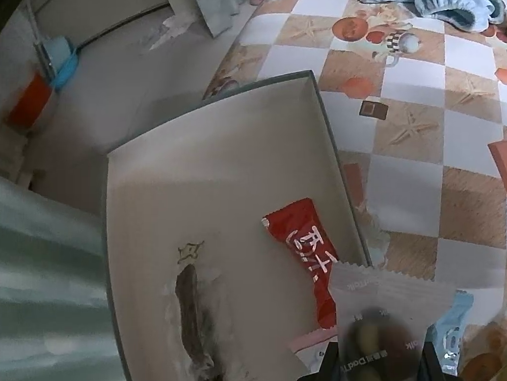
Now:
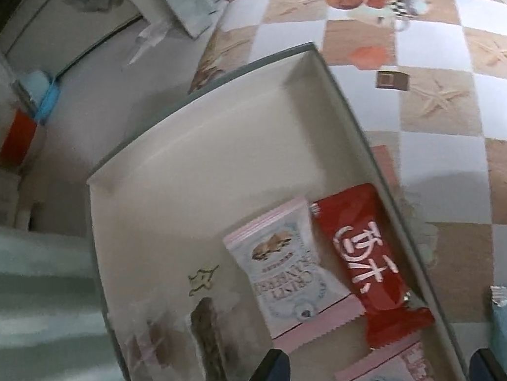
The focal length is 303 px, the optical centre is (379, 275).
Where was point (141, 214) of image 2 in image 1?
[149, 192]
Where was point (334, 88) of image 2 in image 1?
[321, 112]
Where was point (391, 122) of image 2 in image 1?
[366, 145]
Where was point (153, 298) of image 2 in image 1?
[148, 263]
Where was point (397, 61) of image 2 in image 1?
[381, 93]
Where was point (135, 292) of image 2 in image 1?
[133, 257]
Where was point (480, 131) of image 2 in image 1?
[441, 160]
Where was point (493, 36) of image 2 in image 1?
[471, 77]
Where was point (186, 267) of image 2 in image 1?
[178, 240]
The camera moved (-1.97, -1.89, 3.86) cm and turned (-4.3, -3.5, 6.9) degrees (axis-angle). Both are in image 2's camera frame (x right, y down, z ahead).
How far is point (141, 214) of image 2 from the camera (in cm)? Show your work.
Match in image 1: (149, 192)
Lens distortion: too large to triangulate
Estimated depth ≈ 17.6 cm
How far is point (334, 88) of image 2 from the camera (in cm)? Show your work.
Match in image 1: (321, 112)
Lens distortion: too large to triangulate
Estimated depth ≈ 15.6 cm
